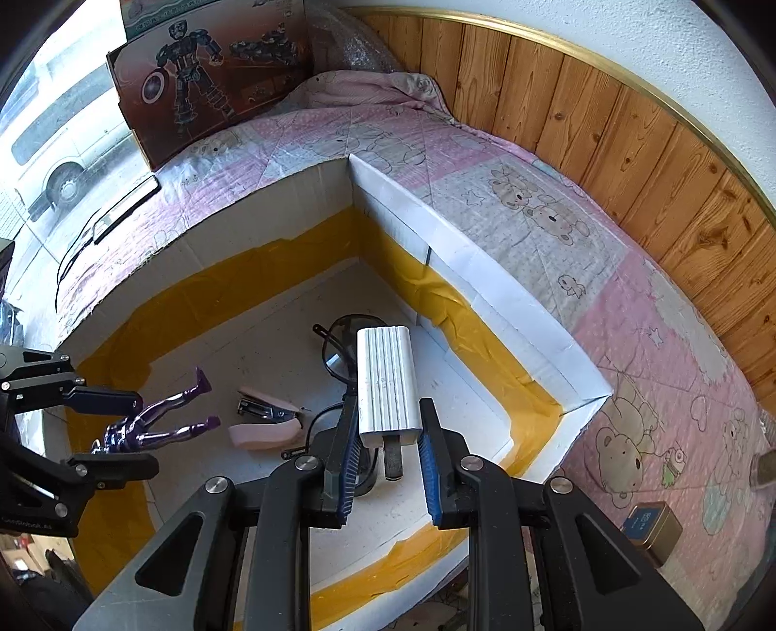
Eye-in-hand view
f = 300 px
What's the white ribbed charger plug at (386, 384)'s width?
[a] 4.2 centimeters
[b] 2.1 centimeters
b

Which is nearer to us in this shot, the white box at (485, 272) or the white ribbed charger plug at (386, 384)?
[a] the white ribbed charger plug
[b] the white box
a

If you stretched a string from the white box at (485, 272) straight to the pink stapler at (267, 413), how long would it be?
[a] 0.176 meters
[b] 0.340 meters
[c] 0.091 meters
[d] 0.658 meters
a

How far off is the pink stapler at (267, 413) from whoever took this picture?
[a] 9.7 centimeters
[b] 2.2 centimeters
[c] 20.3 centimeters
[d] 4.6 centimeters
c

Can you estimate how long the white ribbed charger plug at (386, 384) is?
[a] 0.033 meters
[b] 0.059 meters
b

